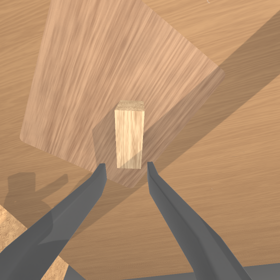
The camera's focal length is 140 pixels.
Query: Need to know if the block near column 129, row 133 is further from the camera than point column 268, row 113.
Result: No.
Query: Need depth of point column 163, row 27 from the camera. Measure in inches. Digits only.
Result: 6.7
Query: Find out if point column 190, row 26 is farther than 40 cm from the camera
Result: No.
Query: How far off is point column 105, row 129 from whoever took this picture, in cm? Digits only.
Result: 23.7
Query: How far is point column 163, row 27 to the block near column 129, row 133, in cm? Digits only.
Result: 14.0
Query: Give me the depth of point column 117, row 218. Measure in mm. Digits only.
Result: 359
